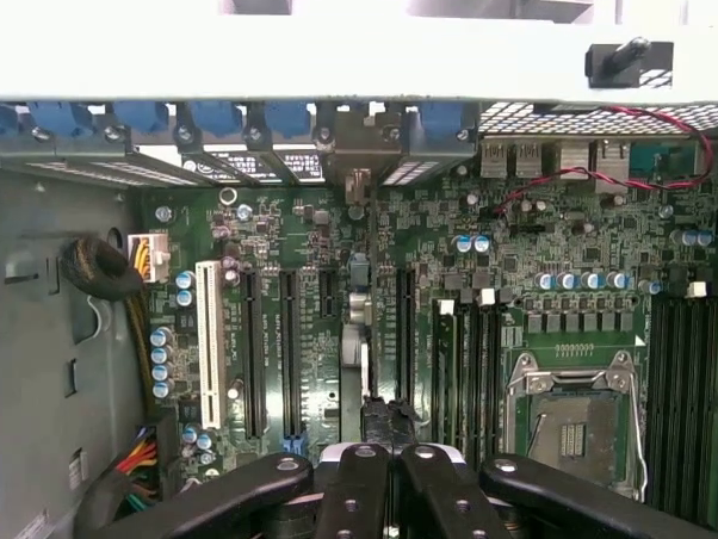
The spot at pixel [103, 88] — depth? I'd say 3.7 inches.
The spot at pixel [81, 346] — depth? I'd say 7.8 inches.
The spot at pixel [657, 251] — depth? I'd say 10.1 inches.
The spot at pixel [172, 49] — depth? I'd say 3.7 inches.
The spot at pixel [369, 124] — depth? I'd say 5.3 inches.
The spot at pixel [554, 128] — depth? I'd say 7.9 inches.
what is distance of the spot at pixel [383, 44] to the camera It's roughly 3.8 inches from the lens.
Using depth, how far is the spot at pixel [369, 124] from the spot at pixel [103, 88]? It's about 2.7 inches.
